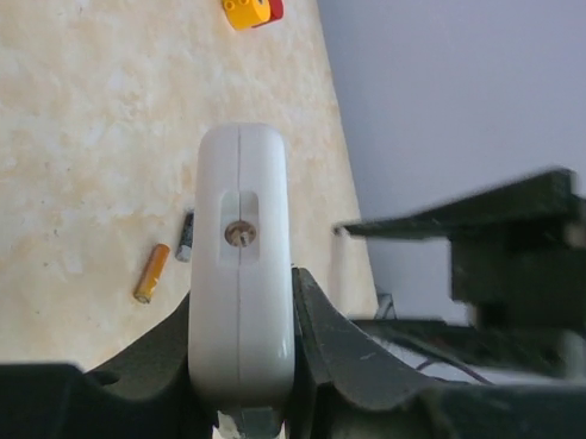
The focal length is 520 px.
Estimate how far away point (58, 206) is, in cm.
29.6
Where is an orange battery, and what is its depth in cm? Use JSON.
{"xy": [159, 255], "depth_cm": 35.7}
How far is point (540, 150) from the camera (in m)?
0.721
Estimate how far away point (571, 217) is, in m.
0.243
